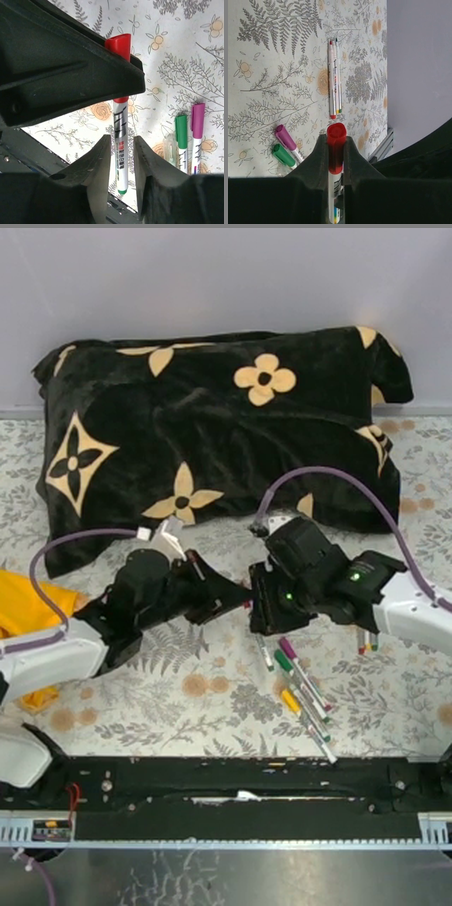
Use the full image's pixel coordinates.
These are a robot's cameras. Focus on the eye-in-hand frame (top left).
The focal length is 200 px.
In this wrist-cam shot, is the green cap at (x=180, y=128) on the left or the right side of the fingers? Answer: From what I can see, right.
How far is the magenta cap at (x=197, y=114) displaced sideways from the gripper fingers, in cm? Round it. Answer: It's 8 cm to the right.
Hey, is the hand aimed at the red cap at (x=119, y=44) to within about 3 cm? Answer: Nope.
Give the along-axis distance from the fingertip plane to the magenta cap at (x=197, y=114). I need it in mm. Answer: The magenta cap at (x=197, y=114): 63 mm.
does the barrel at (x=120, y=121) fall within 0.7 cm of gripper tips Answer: Nope.
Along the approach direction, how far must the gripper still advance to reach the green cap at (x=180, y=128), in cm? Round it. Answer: Still 6 cm.
